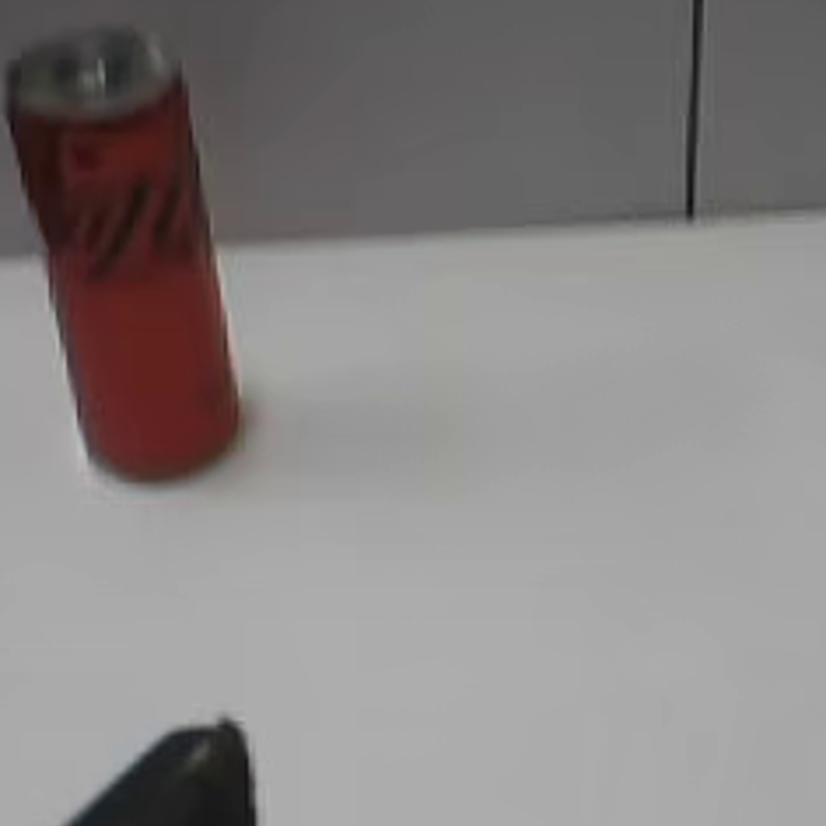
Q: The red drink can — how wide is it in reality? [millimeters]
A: The red drink can has a width of 52 mm.
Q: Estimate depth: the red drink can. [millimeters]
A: The range from the camera to the red drink can is 536 mm.
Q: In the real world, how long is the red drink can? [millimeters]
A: Lengthwise, the red drink can comes in at around 151 mm.
